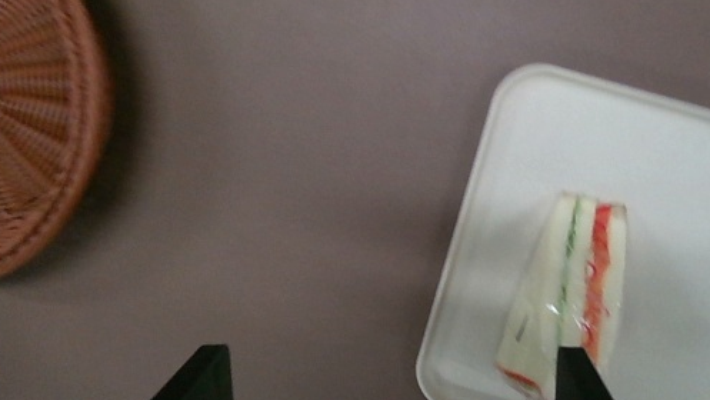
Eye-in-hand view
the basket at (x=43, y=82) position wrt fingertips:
280 mm to the left, then 80 mm up, then 264 mm forward
